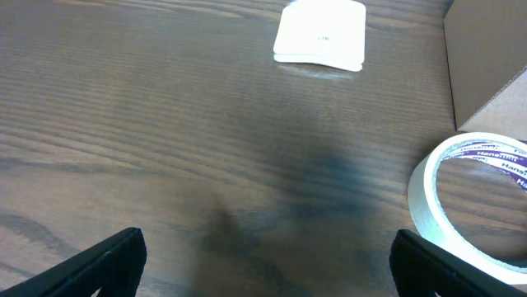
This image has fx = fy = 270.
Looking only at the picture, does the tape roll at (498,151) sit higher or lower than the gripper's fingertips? higher
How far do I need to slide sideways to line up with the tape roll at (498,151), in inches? 6.2 in to the right
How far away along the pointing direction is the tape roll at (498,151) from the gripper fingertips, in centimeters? 8.8 cm
